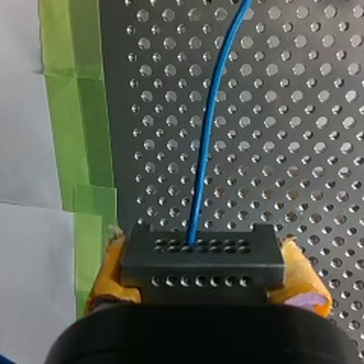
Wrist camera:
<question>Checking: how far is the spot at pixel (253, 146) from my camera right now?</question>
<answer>The camera is 37.1 cm from the spot at pixel (253, 146).</answer>
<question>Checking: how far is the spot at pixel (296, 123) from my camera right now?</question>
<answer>The camera is 36.0 cm from the spot at pixel (296, 123).</answer>
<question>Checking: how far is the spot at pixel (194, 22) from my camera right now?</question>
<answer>The camera is 35.2 cm from the spot at pixel (194, 22).</answer>
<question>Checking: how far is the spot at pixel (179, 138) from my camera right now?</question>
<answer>The camera is 38.0 cm from the spot at pixel (179, 138).</answer>
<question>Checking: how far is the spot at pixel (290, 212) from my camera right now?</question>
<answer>The camera is 38.2 cm from the spot at pixel (290, 212).</answer>
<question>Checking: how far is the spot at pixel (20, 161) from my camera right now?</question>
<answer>The camera is 41.3 cm from the spot at pixel (20, 161).</answer>
